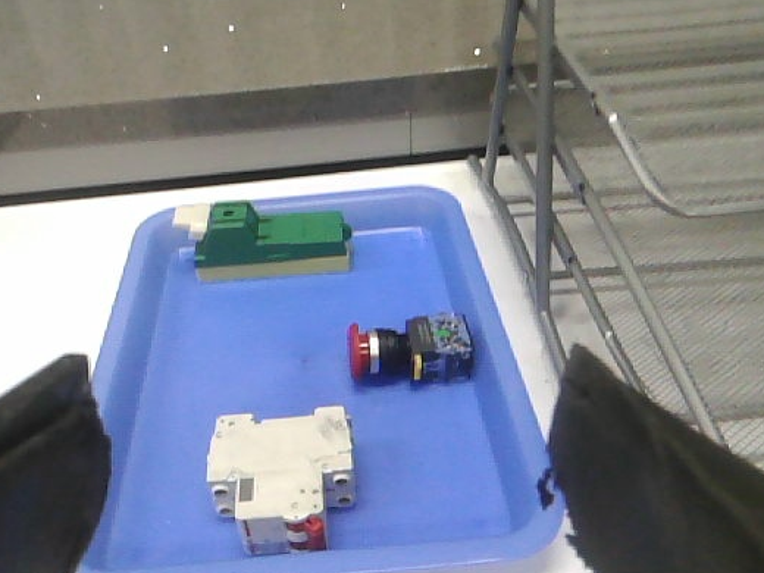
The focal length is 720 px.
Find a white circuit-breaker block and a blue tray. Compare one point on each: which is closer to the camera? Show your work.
White circuit-breaker block: pixel (284, 469), depth ≈ 37.3 cm
Blue tray: pixel (450, 457), depth ≈ 41.5 cm
Depths: 37.3 < 41.5
Closer to the camera: white circuit-breaker block
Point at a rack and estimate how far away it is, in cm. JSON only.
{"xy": [676, 28], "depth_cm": 49.7}
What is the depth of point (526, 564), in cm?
36.4
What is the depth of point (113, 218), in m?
0.640
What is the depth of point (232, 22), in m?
0.744
